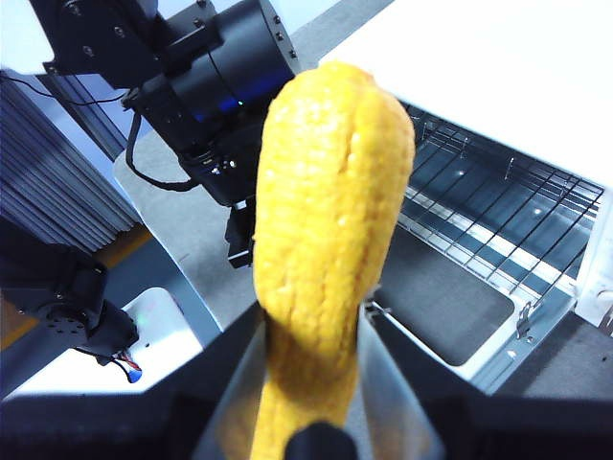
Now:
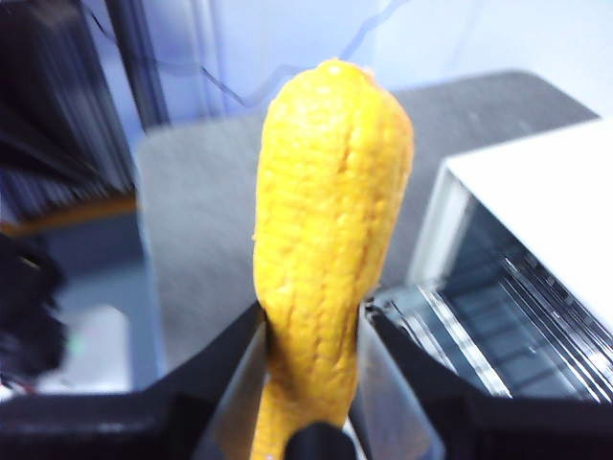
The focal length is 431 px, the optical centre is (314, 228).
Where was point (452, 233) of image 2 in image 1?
hidden
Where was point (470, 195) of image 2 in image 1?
hidden
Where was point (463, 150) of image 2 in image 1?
hidden
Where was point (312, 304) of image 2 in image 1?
moved
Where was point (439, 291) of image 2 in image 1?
hidden
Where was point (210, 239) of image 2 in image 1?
[201, 210]
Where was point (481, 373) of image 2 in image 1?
[427, 204]
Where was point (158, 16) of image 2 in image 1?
hidden
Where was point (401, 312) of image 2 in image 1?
hidden
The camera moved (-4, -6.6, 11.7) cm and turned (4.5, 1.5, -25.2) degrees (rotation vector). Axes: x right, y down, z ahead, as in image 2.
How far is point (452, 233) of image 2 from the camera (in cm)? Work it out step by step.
Match in image 1: hidden, so can't triangulate
Estimated depth: about 36.4 cm
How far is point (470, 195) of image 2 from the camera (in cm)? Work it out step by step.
Match in image 1: hidden, so can't triangulate
Estimated depth: about 33.1 cm
